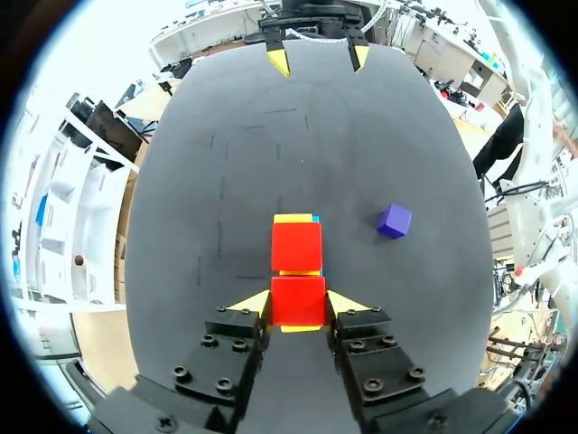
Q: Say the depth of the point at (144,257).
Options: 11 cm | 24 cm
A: 24 cm
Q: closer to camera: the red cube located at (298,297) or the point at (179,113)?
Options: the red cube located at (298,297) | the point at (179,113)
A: the red cube located at (298,297)
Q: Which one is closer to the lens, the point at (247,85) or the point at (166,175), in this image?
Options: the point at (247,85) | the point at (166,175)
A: the point at (166,175)
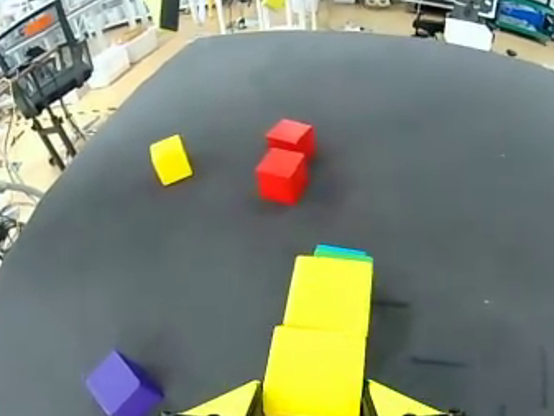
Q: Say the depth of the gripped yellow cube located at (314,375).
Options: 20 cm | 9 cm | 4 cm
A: 9 cm
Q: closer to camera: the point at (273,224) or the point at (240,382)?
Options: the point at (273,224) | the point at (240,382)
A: the point at (240,382)
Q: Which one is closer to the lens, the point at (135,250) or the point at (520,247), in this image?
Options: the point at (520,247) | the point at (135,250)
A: the point at (520,247)
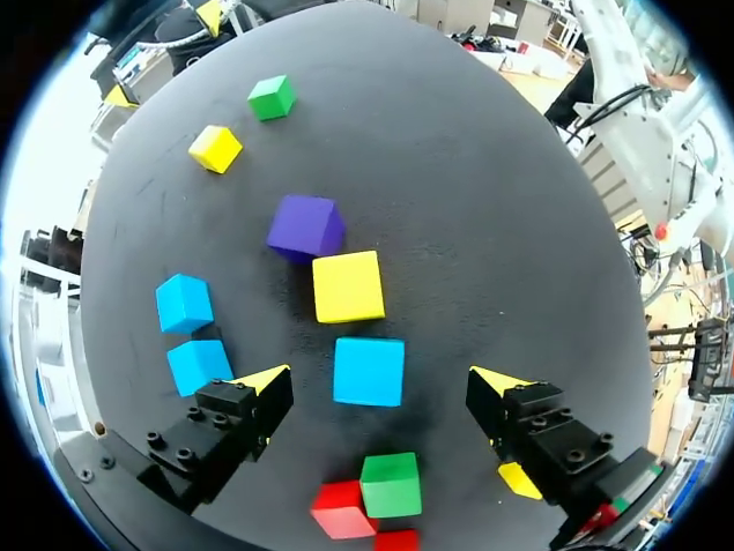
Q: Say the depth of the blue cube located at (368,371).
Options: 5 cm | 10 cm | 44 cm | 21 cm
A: 10 cm
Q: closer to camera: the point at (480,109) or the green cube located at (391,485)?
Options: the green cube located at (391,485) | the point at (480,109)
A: the green cube located at (391,485)
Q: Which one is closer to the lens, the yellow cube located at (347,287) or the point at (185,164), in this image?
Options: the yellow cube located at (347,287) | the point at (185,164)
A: the yellow cube located at (347,287)
